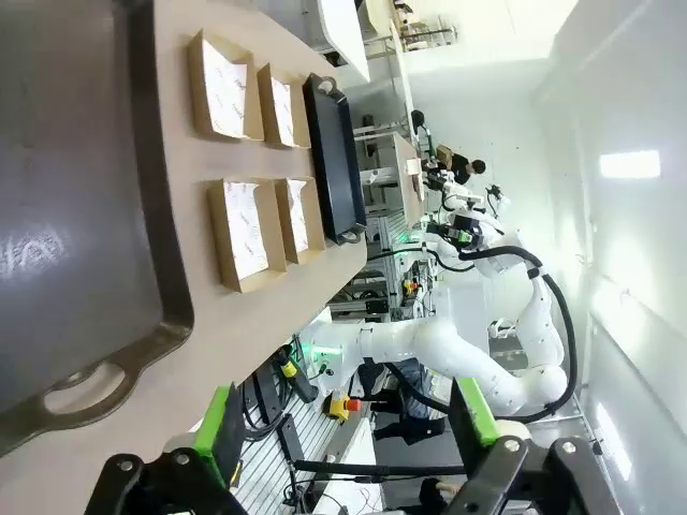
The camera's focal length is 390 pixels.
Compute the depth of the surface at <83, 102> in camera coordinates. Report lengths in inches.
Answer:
Somewhere near 10.6 in.
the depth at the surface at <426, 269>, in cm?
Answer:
Roughly 297.7 cm.
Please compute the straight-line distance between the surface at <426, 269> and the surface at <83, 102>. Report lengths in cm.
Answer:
Approximately 285.6 cm.
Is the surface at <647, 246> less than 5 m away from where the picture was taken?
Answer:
yep
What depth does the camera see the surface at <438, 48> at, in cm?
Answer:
Approximately 382.6 cm.
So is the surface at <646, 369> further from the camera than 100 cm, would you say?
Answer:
yep
